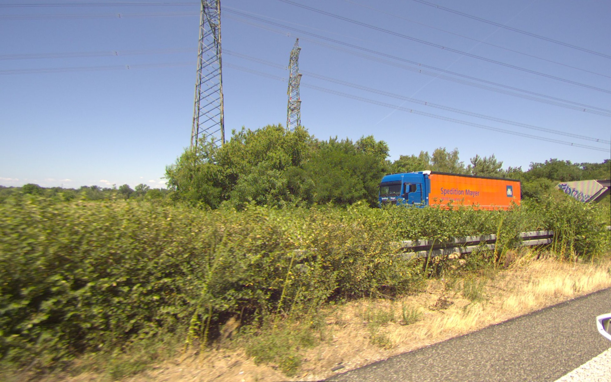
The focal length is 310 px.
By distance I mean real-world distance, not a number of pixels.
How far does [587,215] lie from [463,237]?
5.31 metres

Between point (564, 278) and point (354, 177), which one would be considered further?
point (354, 177)

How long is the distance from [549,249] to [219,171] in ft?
86.0

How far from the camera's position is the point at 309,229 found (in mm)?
4283

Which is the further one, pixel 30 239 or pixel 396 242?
pixel 396 242

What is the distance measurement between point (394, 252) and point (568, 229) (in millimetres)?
5937

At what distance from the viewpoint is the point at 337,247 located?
4.08 m

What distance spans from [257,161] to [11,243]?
102ft

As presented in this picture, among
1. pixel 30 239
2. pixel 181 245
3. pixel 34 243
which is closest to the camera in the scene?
pixel 30 239

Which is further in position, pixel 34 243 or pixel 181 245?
pixel 181 245

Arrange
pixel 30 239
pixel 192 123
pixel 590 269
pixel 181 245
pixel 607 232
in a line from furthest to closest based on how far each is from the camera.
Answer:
pixel 192 123 → pixel 607 232 → pixel 590 269 → pixel 181 245 → pixel 30 239

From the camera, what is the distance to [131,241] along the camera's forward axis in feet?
9.79

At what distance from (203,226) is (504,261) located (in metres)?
5.66

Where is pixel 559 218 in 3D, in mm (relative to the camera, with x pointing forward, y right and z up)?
(7551, 6063, -589)

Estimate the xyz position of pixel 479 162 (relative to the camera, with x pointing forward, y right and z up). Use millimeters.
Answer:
(49859, 27285, 4710)

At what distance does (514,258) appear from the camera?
239 inches

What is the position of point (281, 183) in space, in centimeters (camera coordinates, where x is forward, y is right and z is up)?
(2851, -244, 90)

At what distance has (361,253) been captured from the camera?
4400 mm

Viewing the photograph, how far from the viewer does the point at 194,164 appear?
29.5 m

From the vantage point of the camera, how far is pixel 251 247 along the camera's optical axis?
3092 millimetres

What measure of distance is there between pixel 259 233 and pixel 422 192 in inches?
850

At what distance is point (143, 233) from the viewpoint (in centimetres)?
310

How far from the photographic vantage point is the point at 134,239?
3.02 meters
